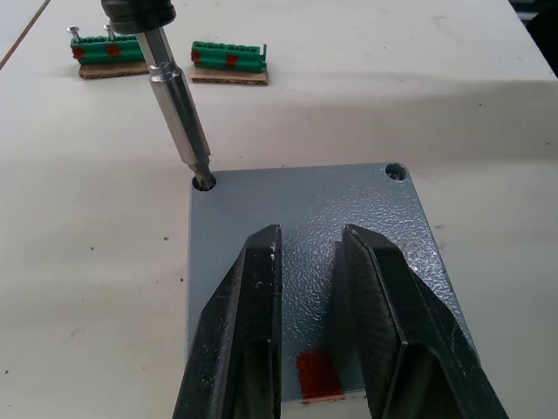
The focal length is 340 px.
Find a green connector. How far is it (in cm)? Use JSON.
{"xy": [93, 50], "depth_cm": 20.8}
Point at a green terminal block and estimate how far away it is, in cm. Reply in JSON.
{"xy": [207, 54], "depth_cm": 21.5}
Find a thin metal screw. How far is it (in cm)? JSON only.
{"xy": [72, 30], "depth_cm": 19.9}
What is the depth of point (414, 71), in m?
0.245
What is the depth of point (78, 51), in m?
0.207
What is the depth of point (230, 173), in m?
0.115
